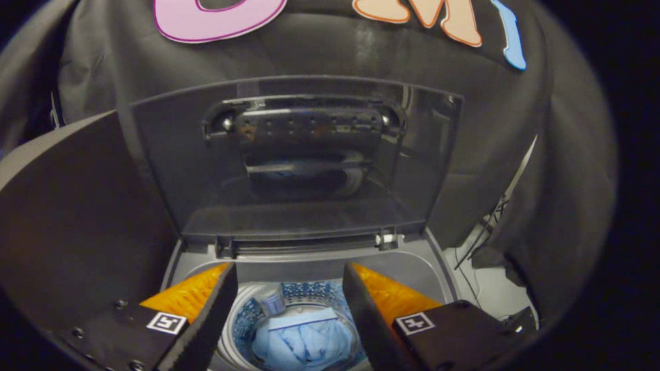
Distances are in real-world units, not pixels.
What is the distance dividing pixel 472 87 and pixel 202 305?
580mm

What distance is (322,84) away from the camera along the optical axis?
0.550 ft

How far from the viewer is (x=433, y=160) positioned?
0.237 meters

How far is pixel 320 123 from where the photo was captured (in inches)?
7.30

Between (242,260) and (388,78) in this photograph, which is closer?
(242,260)

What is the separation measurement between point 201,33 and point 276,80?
0.272 m

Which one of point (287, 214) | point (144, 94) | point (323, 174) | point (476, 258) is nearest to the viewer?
point (323, 174)

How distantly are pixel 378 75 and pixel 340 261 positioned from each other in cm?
34.7

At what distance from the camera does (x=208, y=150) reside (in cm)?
18.7

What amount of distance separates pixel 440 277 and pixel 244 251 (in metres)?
0.258

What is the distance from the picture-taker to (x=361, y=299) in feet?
0.360

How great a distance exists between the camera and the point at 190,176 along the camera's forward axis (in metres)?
0.200

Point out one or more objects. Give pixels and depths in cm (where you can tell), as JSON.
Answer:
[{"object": "drum", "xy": [237, 335]}, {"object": "clothes", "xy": [302, 346]}, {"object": "lid", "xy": [302, 157], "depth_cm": 20.7}, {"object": "washing machine", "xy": [200, 260], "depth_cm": 23.5}]

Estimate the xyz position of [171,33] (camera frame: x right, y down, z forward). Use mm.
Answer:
(-266, -316, 224)

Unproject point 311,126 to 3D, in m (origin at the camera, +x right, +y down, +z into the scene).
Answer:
(-0.015, -0.058, 0.186)

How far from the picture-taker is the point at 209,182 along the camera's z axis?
210 millimetres

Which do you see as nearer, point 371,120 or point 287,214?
point 371,120

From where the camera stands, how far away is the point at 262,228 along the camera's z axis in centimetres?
26.6
